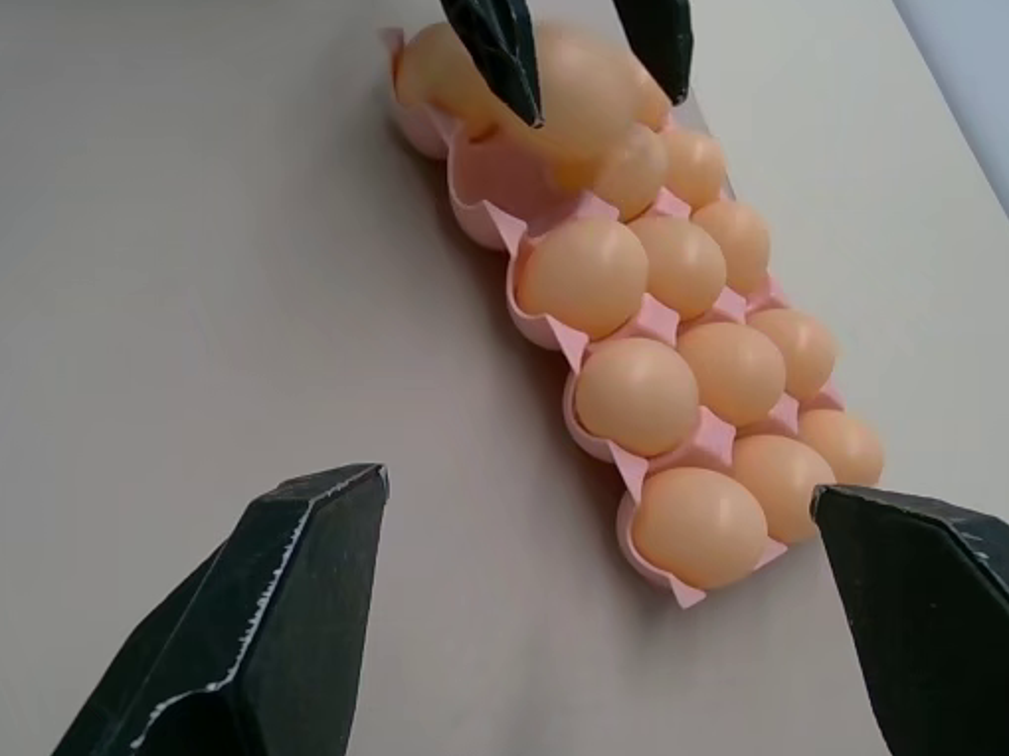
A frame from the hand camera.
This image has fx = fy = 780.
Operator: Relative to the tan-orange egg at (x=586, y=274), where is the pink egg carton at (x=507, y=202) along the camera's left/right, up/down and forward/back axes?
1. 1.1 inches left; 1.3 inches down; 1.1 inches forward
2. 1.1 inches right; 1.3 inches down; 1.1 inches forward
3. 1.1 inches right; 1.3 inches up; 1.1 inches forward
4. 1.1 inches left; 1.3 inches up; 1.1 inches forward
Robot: 4. 1.1 inches left; 1.3 inches up; 1.1 inches forward
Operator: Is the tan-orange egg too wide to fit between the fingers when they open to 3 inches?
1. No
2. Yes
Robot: 1. No
